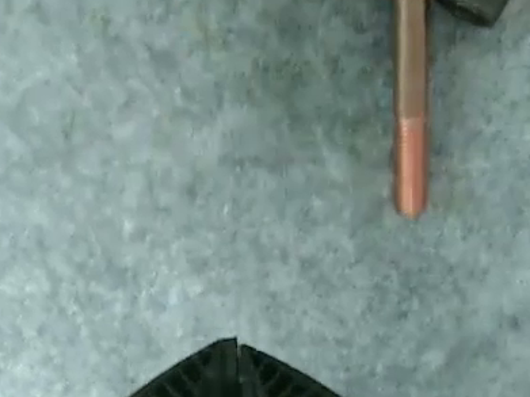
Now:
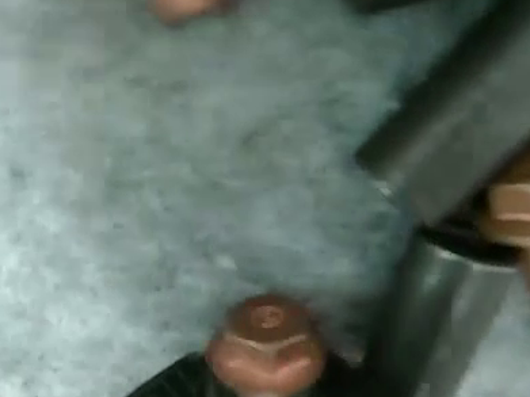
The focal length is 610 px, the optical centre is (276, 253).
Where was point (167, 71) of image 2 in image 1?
out of view
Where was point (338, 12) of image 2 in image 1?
out of view
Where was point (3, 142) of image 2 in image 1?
out of view
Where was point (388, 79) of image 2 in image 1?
out of view
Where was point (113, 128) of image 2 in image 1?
out of view
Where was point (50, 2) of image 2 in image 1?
out of view
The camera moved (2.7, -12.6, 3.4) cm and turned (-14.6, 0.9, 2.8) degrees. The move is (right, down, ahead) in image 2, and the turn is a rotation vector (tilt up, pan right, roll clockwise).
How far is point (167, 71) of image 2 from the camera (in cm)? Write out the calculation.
Same point in image 1: out of view, so can't triangulate
Depth: about 9.0 cm
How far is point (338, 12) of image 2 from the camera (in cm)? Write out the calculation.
Same point in image 1: out of view, so can't triangulate
Depth: about 8.7 cm
